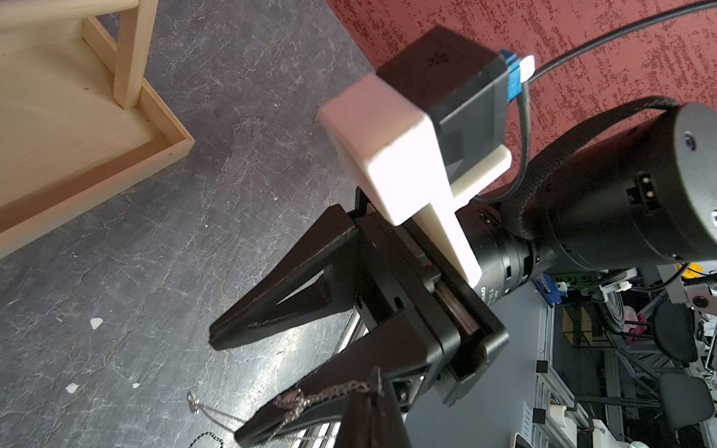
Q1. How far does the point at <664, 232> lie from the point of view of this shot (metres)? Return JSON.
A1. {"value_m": 0.113}

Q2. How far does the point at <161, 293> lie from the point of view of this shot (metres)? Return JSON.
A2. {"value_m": 0.328}

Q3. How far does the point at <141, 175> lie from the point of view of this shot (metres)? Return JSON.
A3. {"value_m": 0.330}

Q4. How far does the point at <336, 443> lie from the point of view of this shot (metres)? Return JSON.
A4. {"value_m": 0.072}

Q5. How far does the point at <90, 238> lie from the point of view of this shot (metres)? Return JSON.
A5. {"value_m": 0.303}

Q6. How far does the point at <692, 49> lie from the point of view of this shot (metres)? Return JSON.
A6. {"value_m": 0.471}

